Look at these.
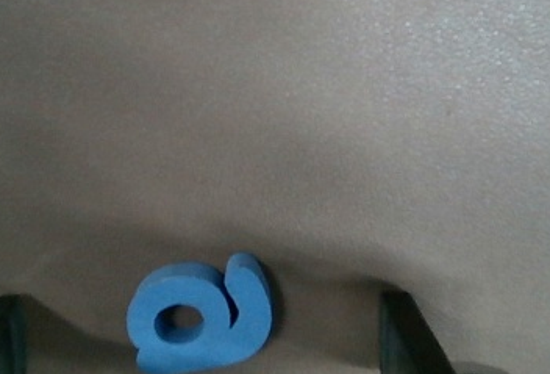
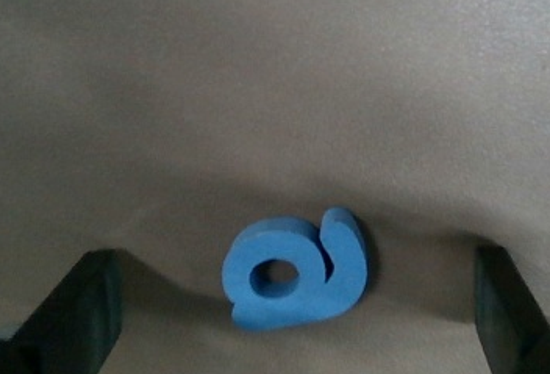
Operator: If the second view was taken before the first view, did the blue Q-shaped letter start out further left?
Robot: no
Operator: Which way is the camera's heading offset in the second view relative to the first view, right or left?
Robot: left
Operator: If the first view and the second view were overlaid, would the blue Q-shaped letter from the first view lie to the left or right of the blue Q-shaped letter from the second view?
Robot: left
